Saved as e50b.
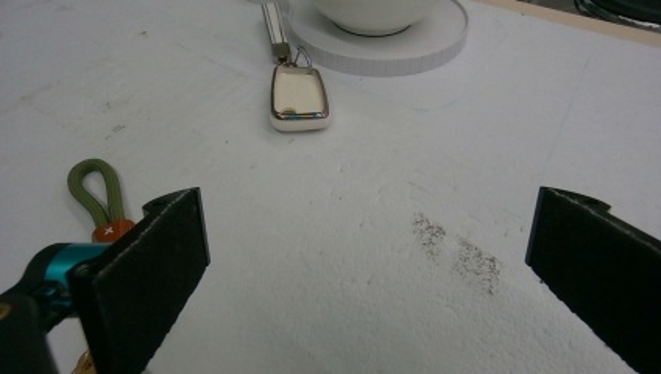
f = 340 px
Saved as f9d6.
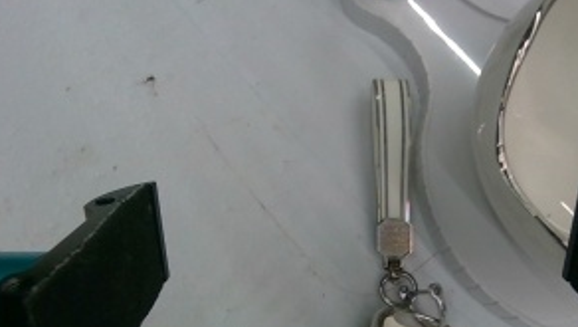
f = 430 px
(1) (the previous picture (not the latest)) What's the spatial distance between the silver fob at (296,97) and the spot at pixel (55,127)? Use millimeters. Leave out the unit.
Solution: 178
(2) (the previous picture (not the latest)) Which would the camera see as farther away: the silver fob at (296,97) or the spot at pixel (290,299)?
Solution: silver fob at (296,97)
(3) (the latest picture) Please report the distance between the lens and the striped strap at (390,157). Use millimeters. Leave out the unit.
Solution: 207
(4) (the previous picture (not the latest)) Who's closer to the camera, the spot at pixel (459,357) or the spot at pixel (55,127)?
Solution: spot at pixel (459,357)
